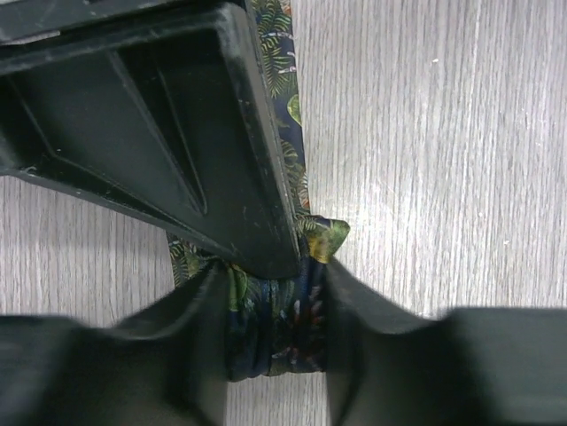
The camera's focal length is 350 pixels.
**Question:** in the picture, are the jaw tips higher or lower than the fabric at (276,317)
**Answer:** higher

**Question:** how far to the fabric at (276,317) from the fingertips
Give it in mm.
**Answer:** 37

